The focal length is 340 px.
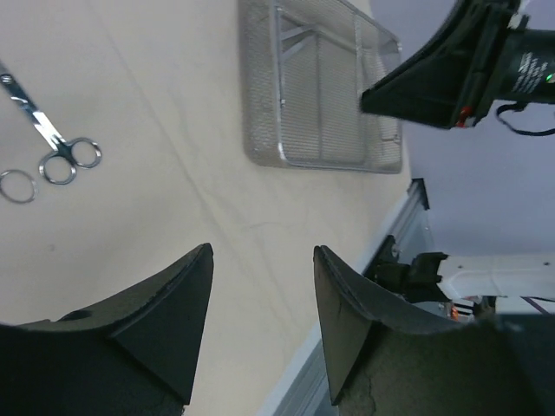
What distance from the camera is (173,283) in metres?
0.097

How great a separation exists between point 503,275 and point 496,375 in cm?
57.9

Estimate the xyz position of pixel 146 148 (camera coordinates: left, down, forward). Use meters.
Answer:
(0.132, -0.065, 0.348)

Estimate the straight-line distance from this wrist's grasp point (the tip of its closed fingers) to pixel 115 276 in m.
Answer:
0.235

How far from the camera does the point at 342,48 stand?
606 millimetres

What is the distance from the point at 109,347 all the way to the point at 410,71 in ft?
1.063

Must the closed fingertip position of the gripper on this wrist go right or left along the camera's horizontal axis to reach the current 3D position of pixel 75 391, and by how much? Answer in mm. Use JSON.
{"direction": "left", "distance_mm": 28}

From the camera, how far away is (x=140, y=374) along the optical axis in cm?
7.3

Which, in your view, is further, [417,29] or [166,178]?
[417,29]

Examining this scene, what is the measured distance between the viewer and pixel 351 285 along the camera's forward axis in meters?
0.096

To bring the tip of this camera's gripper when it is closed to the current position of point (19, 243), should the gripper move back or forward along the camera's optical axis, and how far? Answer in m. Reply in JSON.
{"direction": "forward", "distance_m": 0.122}

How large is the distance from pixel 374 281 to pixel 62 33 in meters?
0.619

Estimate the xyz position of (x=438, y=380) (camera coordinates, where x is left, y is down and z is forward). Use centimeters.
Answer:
(-2.1, 2.2, 4.4)

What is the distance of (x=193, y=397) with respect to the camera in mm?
389

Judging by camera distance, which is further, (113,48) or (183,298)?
(113,48)

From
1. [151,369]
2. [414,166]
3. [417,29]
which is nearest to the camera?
[151,369]

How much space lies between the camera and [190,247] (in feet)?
1.266

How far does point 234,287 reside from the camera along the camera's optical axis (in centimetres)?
43.3

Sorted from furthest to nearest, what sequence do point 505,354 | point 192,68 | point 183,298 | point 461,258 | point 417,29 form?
1. point 417,29
2. point 461,258
3. point 192,68
4. point 183,298
5. point 505,354

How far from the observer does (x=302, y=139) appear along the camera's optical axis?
529 millimetres

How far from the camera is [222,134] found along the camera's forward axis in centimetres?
41.9

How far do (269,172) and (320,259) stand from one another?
0.355 metres

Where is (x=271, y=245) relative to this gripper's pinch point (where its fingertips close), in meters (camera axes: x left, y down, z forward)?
(0.000, 0.030, 0.332)

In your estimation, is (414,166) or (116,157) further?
(414,166)

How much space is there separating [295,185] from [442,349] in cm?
47.8

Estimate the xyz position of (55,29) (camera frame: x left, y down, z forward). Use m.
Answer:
(0.188, -0.157, 0.289)

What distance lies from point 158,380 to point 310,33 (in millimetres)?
567
